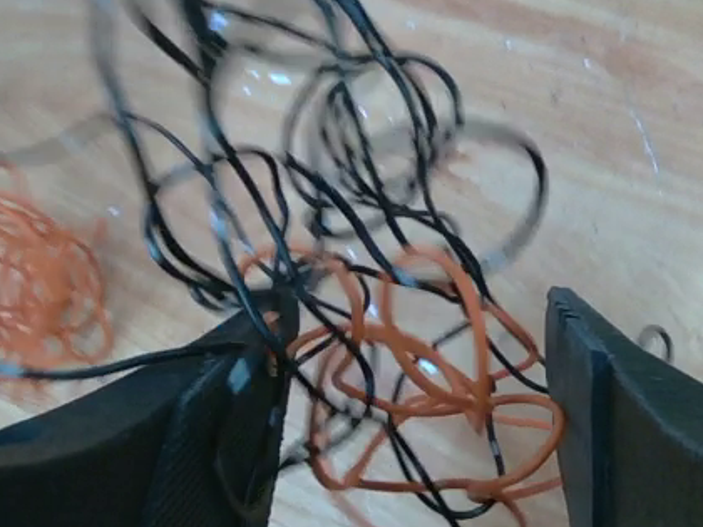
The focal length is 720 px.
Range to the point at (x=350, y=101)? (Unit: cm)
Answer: 26.7
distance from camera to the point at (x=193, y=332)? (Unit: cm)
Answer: 25.5
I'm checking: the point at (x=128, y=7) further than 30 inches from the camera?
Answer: Nope
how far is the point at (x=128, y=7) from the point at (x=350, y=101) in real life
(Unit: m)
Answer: 0.115
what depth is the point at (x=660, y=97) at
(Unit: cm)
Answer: 23.2
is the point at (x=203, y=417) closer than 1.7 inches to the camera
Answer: Nope
